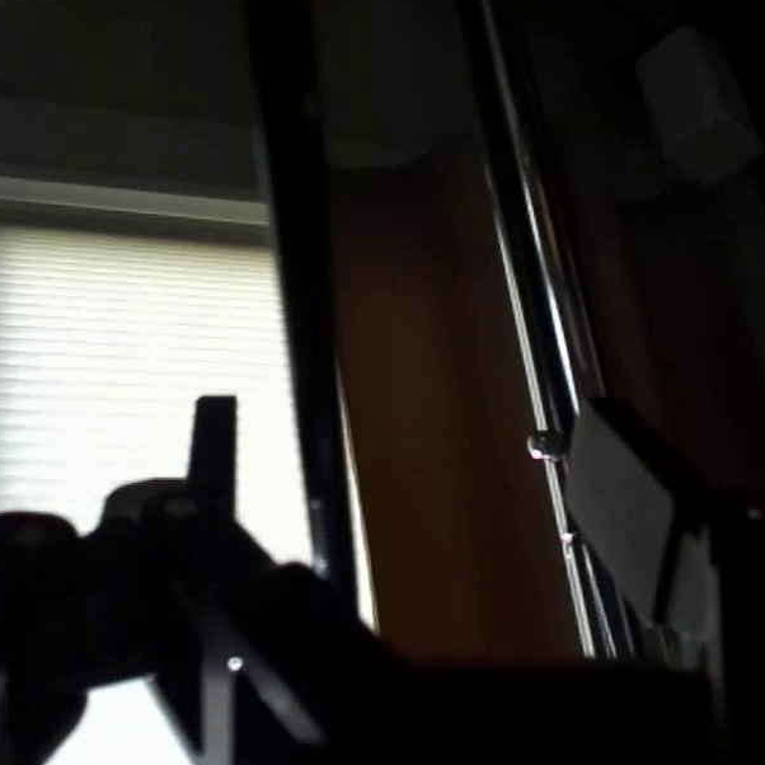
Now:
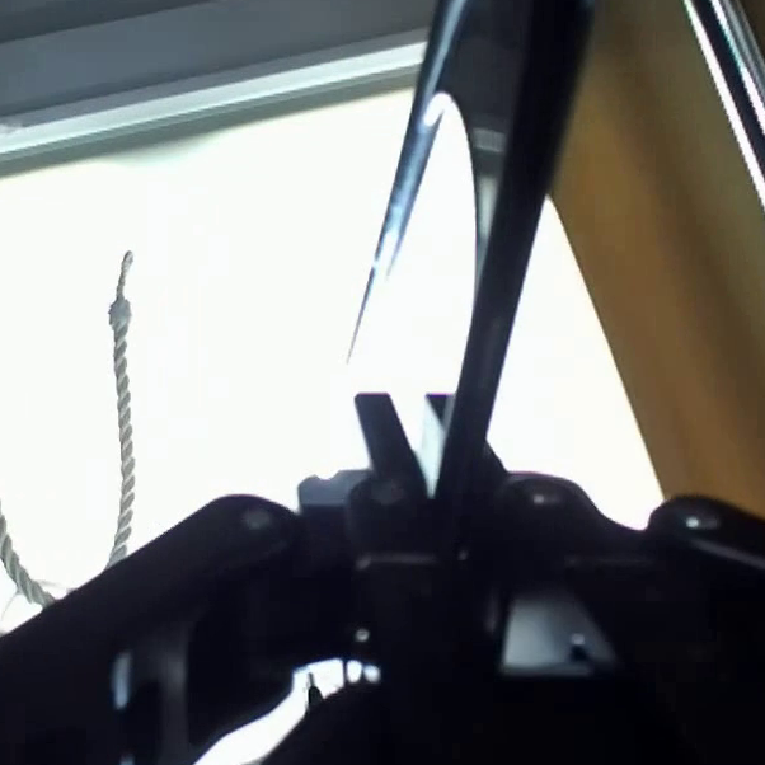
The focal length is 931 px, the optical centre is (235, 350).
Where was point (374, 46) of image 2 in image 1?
[196, 190]
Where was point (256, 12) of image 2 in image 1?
[89, 127]
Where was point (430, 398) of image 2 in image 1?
moved
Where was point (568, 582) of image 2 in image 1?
on the gripper
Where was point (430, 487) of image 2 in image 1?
on the gripper
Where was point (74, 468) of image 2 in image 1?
out of view
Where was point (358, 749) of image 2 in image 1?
on the gripper
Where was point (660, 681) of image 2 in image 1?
on the gripper
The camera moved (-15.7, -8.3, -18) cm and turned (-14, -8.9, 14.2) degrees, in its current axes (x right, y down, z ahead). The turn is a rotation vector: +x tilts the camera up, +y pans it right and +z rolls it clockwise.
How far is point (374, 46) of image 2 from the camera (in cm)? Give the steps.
In image 1: (196, 190)
Lens distortion: small
With the camera's turn undone = (196, 190) rotated by (14, 8.9, -14.2) degrees = (272, -61)
Shift in y = -61 - 46 = -107 px
Pixels from centre = -61 - 350 = -411 px
Depth = (focal length × move down - pixels from centre × move ahead) / shift = (931 × (-8.3) - (-411) × (-18)) / (-107) = (-7727.3 - 7398) / (-107) = -15125.3 / (-107) = 141.4 cm
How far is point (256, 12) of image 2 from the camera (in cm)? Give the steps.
In image 1: (89, 127)
Lens distortion: small
With the camera's turn undone = (89, 127) rotated by (14, 8.9, -14.2) degrees = (144, -96)
Shift in x = 144 - 256 = -112 px
Pixels from centre = 144 - 235 = -91 px
Depth = (focal length × move right - pixels from centre × move ahead) / shift = (931 × (-15.7) - (-91) × (-18)) / (-112) = (-14616.7 - 1638) / (-112) = -16254.7 / (-112) = 145.1 cm
